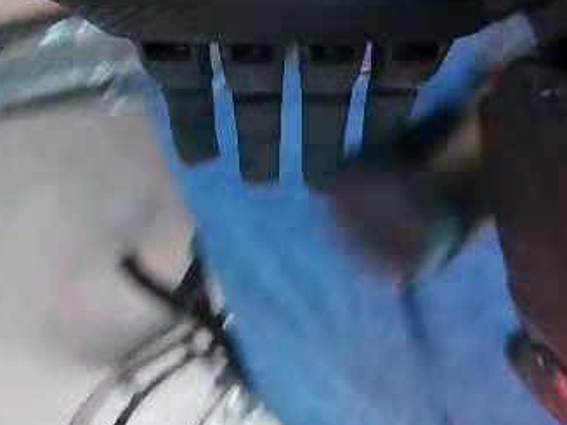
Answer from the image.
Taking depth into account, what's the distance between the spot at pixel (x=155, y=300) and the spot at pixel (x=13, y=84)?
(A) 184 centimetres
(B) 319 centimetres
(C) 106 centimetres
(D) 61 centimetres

D

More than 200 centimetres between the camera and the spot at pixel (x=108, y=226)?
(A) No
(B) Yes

A

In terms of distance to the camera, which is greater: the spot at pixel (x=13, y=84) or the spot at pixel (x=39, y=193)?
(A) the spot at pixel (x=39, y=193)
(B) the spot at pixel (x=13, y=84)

A

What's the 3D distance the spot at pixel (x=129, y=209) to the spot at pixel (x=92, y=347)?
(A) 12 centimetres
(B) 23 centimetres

B

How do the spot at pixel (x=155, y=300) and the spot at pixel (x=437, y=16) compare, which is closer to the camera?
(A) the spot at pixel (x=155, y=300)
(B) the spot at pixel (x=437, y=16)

B

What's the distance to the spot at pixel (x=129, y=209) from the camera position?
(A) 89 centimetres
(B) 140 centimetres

A

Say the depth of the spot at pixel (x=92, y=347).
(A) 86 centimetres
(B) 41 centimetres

A

